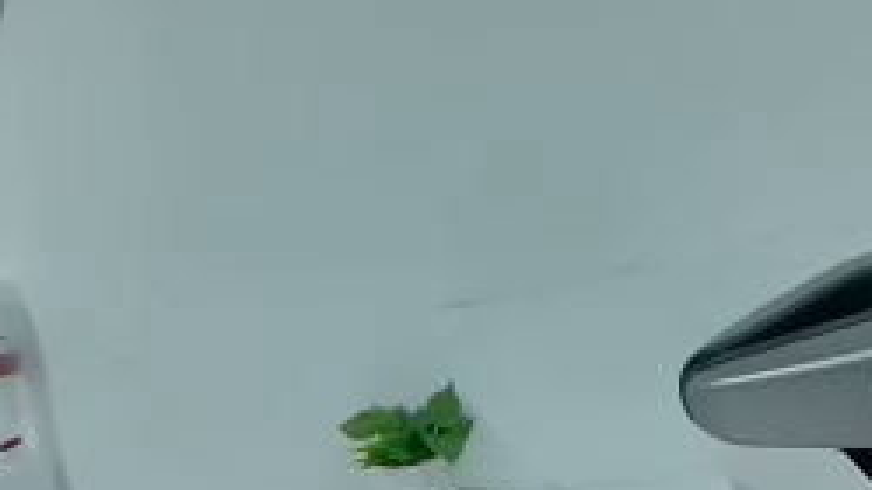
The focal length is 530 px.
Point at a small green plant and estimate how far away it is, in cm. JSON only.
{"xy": [386, 435], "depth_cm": 71.3}
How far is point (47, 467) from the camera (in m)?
1.015
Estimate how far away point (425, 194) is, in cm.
78.1
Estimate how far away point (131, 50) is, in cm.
97.2
